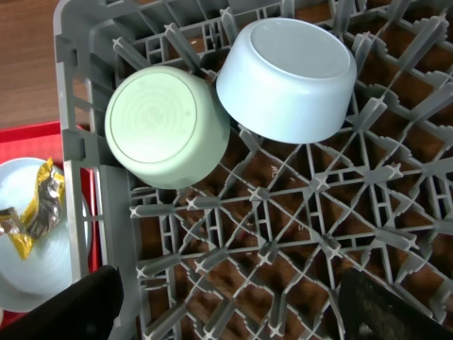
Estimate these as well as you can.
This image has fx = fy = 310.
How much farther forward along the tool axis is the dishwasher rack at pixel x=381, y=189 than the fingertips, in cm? About 18.8cm.
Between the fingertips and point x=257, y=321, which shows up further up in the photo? The fingertips.
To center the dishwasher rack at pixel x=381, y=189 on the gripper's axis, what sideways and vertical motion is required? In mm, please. Right: 147mm, down: 68mm.
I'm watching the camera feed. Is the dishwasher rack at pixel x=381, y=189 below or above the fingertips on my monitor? Above.
